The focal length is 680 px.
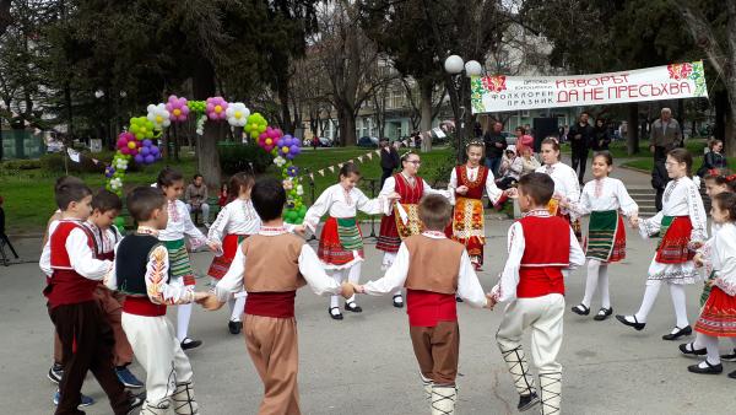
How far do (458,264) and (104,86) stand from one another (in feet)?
51.1

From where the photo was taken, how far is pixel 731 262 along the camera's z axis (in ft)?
16.4

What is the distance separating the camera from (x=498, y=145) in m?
16.0

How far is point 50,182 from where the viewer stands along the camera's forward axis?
887 inches

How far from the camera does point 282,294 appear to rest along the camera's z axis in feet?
12.8

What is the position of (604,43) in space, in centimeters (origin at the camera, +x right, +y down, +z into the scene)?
(779, -541, 2233)

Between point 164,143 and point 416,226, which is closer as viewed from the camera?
point 416,226

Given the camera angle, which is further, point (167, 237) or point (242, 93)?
point (242, 93)

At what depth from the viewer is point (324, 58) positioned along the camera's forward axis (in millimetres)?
40438

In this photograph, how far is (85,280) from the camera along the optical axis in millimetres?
4590

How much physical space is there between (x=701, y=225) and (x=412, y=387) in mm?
2977

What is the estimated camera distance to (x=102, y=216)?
4723 millimetres

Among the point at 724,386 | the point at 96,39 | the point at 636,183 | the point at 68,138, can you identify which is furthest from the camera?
the point at 68,138

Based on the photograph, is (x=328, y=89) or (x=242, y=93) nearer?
(x=242, y=93)

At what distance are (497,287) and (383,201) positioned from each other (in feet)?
10.7

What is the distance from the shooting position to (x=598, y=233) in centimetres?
696

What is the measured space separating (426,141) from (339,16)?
9.90 meters

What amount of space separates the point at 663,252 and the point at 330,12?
3119 cm

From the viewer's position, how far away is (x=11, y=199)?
18.2 m

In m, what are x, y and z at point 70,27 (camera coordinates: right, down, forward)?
(-6.92, -4.18, 15.73)

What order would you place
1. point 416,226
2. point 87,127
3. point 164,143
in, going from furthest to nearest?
1. point 87,127
2. point 164,143
3. point 416,226

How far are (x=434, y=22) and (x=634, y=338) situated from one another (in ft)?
35.8

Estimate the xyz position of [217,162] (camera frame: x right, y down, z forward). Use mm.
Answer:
(-4321, -1288, 19453)
